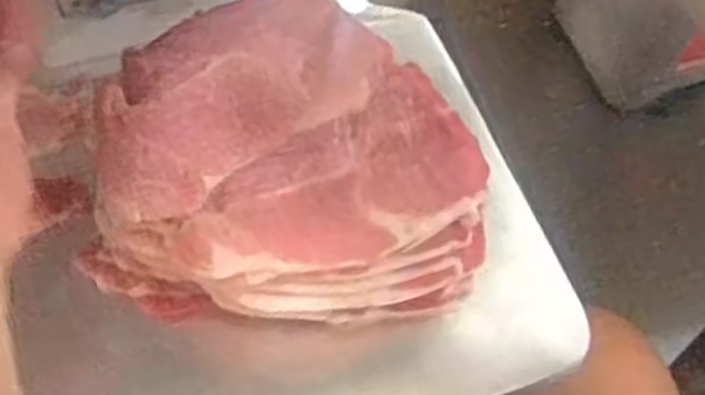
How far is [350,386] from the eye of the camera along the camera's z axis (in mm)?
453

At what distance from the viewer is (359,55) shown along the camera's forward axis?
0.420m

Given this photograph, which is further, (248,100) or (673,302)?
(673,302)

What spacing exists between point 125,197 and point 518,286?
0.191m

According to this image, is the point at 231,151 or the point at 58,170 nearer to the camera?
the point at 231,151

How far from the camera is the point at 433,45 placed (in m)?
0.512

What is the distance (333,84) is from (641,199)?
2.787ft

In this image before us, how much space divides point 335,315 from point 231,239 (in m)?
0.066

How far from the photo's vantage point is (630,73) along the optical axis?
1123 mm

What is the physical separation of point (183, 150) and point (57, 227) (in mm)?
92

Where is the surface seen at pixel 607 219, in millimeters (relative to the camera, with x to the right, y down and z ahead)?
(337, 29, 1211)

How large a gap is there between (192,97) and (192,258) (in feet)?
0.230

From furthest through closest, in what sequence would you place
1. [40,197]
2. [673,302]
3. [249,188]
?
[673,302] > [40,197] > [249,188]

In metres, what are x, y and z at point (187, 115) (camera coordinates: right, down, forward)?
(-0.070, -0.035, 0.393)

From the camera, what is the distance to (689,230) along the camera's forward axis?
1110mm

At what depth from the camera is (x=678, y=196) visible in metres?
1.115

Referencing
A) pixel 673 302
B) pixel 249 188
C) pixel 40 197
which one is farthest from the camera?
pixel 673 302

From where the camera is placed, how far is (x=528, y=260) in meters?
0.448

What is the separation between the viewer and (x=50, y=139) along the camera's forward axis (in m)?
0.462

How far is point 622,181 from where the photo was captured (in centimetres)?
118.5

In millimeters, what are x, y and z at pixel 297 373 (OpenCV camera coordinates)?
(-27, 87, 452)

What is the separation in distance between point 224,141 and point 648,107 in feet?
2.755

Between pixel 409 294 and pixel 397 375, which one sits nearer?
pixel 409 294
